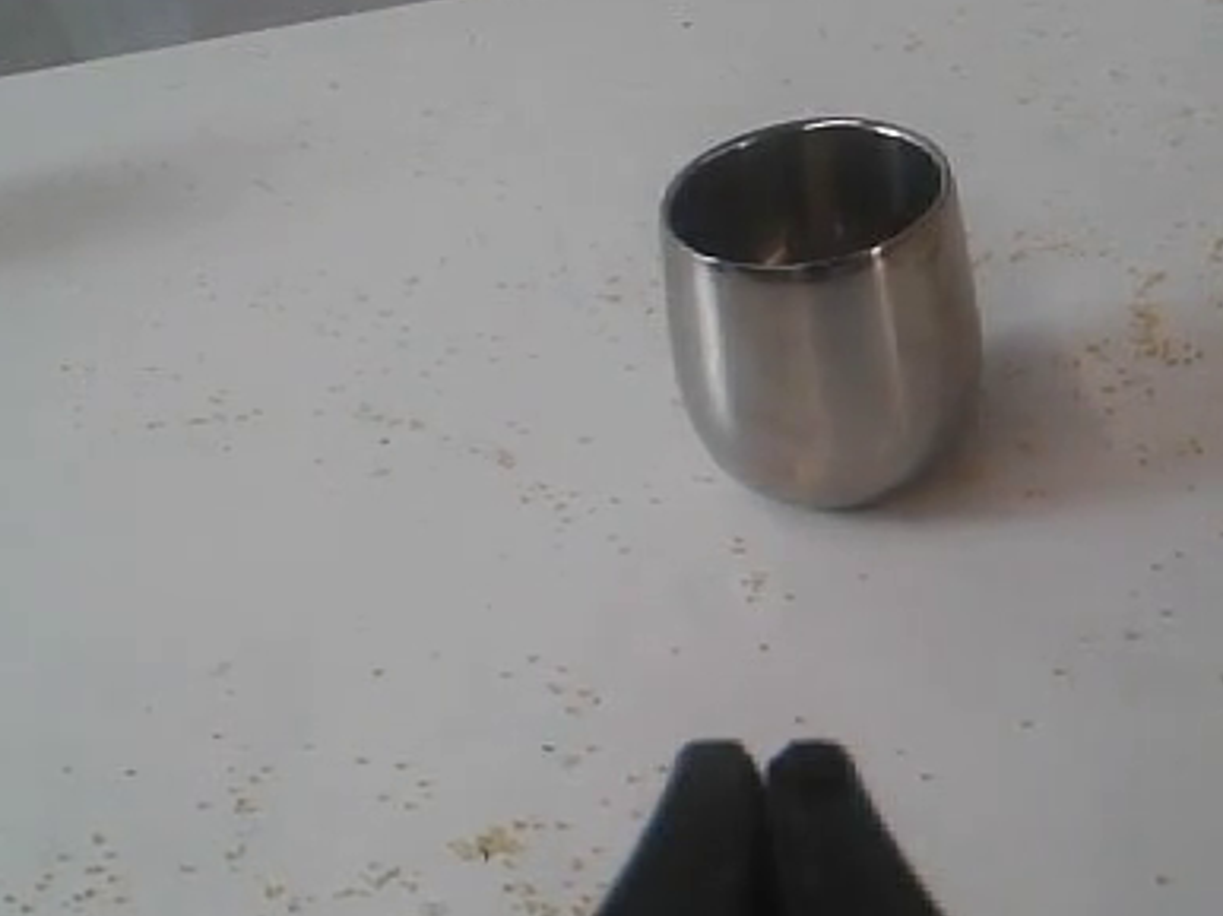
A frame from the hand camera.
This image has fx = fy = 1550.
How wide is the small steel cup @ (825, 334), so I know how far to open the claw, in centimetres? Reply in plain English.
Roughly 6.8 centimeters.
Depth to the small steel cup @ (825, 334), please. Measure in centimetres. Reply in plain English.
33.2 centimeters from the camera.
